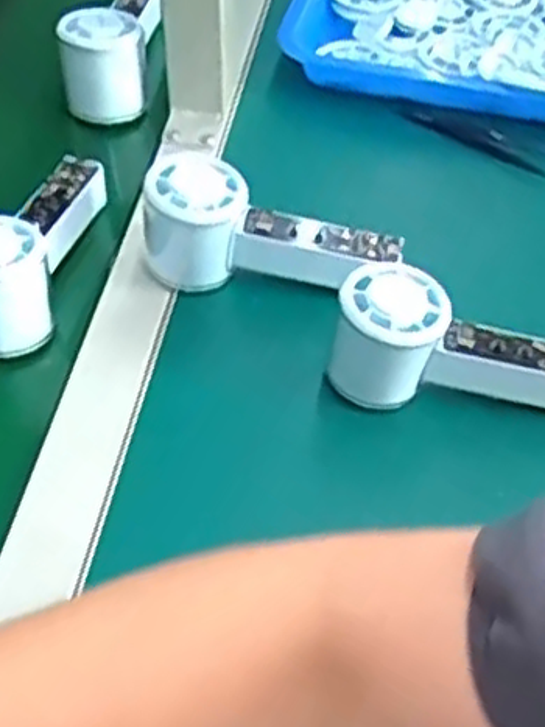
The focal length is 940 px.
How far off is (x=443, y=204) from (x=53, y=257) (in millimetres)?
299

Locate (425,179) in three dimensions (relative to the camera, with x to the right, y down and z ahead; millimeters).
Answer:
(110, -128, 700)

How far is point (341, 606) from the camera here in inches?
10.66

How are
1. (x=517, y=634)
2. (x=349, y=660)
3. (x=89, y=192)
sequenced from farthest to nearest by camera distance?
(x=89, y=192), (x=349, y=660), (x=517, y=634)

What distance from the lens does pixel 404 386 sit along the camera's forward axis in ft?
1.663

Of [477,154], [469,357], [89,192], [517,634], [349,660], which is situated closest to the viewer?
[517,634]

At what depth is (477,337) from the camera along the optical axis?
50.4 cm

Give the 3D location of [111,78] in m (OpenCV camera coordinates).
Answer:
(-0.108, -0.187, 0.676)

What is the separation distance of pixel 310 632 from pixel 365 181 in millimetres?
500

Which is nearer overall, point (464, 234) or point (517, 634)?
point (517, 634)

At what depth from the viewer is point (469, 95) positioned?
696 millimetres

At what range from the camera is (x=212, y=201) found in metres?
0.550

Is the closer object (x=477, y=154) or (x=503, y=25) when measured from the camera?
(x=477, y=154)

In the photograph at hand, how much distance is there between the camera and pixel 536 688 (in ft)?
0.761

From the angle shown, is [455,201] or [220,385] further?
[455,201]

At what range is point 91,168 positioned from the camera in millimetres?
620

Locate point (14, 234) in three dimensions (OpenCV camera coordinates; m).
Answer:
(-0.138, -0.067, 0.527)

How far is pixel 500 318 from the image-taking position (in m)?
0.738

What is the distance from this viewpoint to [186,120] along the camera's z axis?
0.680 m

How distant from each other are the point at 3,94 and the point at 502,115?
367mm

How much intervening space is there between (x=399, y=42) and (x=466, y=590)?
0.597 m

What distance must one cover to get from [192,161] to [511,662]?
0.392 m

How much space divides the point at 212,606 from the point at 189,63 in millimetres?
482
